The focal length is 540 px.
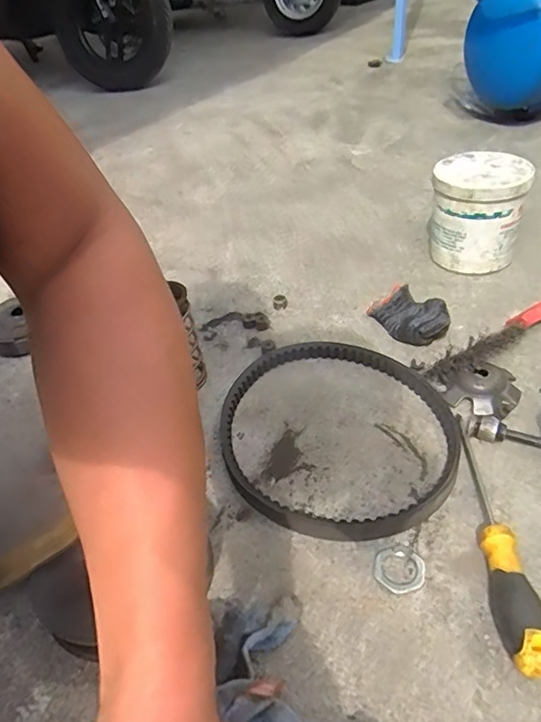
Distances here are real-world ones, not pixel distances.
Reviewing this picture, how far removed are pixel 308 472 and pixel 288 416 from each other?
0.076 metres

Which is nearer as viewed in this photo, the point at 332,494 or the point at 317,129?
the point at 332,494

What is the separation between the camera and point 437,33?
1.701 meters

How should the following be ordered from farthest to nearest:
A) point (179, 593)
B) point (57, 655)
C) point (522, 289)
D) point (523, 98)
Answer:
point (523, 98) → point (522, 289) → point (57, 655) → point (179, 593)

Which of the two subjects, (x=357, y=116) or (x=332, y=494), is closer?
(x=332, y=494)

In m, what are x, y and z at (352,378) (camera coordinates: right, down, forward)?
(0.091, 0.019, 0.611)

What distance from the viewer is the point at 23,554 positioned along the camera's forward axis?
0.431m

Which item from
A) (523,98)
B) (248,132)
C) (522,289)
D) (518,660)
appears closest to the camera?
(518,660)

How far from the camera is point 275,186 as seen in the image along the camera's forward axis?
1.001 metres

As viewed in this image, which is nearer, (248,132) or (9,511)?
(9,511)

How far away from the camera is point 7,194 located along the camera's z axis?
23.6cm

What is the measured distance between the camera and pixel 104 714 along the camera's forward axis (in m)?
0.224

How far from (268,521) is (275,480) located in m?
0.043

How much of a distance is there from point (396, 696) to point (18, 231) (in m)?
0.365

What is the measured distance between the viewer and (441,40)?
164.1 cm

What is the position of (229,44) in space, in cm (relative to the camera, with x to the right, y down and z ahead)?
(-13.2, -103.0, 177.6)

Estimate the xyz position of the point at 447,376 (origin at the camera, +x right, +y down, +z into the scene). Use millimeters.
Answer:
(182, 16, 561)

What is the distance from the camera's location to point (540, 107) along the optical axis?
1.108 m

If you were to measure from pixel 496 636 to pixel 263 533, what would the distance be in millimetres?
192

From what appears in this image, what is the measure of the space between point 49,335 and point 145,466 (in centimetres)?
8.8

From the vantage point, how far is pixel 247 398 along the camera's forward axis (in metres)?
0.599

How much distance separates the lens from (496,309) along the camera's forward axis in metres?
0.662

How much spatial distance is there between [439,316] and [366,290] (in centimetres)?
13.3
